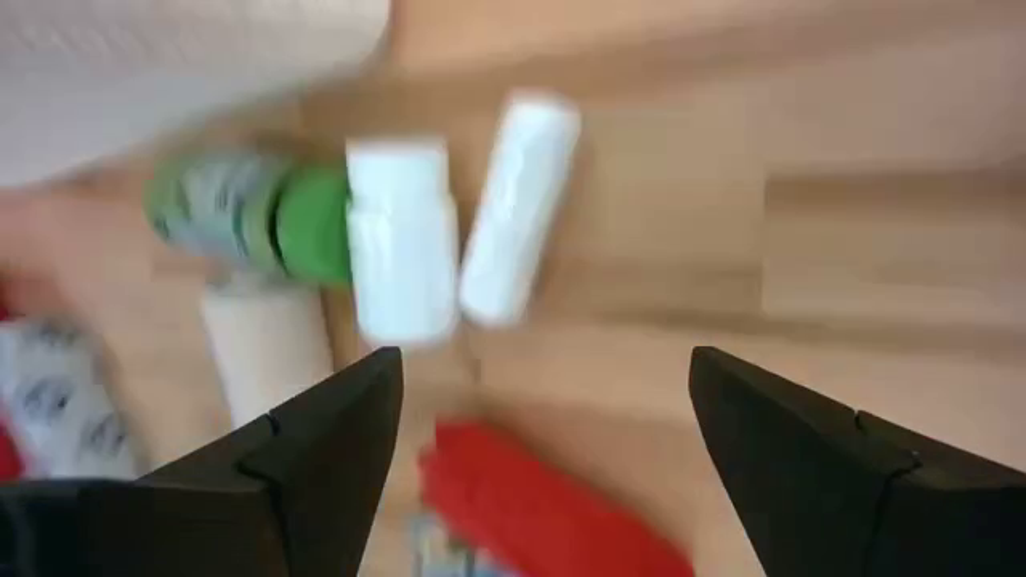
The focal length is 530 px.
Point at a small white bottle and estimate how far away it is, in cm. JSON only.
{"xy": [539, 130], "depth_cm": 16.6}
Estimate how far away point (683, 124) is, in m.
0.158
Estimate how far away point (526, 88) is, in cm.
17.7
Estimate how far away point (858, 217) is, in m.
0.145
